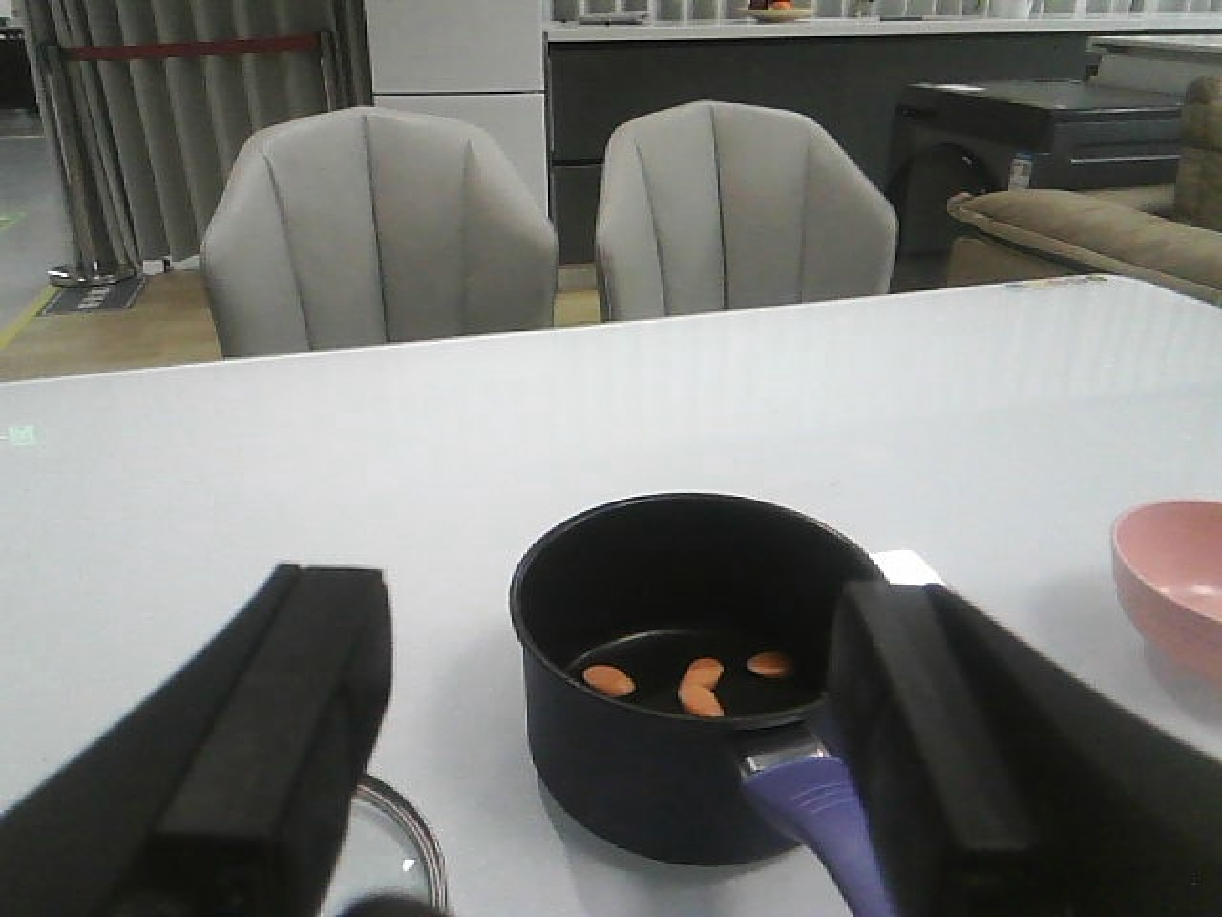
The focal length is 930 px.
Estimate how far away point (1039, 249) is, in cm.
184.8
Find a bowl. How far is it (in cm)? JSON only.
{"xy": [1165, 543], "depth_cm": 53.0}
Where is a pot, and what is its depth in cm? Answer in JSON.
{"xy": [652, 583], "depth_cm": 50.2}
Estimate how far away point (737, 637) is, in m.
0.50
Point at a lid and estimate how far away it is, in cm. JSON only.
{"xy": [388, 854], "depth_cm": 39.4}
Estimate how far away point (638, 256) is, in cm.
139.0
